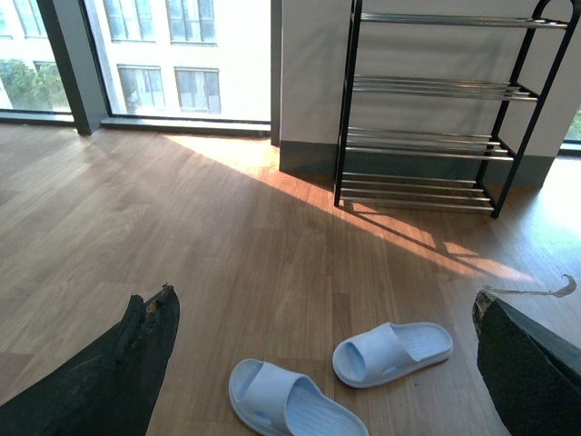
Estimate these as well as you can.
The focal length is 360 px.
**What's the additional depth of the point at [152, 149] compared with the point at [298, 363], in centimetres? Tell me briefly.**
Depth difference is 82.6 centimeters.

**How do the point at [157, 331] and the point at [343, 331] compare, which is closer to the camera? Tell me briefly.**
Closer: the point at [157, 331]

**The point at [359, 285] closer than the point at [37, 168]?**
yes

